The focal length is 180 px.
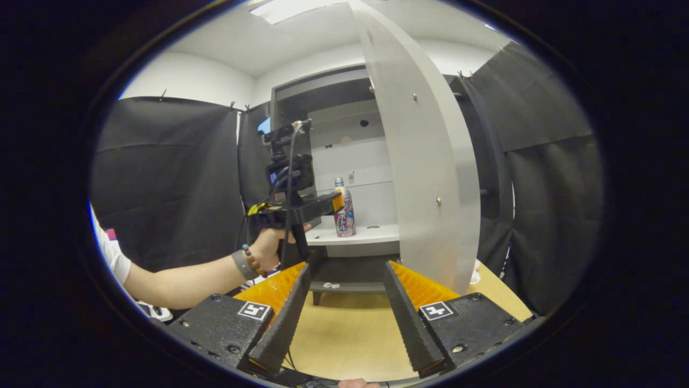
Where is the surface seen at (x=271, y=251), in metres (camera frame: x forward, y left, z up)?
(0.243, 0.117, -0.095)

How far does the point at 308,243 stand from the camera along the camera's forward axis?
53.0cm

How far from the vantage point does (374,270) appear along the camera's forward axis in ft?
2.02

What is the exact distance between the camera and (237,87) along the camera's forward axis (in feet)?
3.36

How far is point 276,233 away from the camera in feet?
0.80

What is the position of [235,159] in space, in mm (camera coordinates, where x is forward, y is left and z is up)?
(1035, 798, 318)

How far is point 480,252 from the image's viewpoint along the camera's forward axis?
799 millimetres

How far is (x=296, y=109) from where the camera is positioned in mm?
644

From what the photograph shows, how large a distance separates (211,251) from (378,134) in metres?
1.19

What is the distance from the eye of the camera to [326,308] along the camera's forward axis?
50.9 cm

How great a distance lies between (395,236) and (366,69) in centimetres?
62.0

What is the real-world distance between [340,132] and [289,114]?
0.805ft

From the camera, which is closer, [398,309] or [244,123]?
[398,309]

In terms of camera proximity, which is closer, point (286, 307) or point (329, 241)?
point (286, 307)

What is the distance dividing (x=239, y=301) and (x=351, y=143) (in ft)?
2.43

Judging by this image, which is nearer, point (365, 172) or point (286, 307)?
point (286, 307)

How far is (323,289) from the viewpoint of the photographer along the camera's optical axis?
1.647ft

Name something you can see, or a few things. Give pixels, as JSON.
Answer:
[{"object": "bottle", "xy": [345, 211]}, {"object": "wooden table", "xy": [345, 334]}, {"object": "cabinet door", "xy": [426, 162]}]
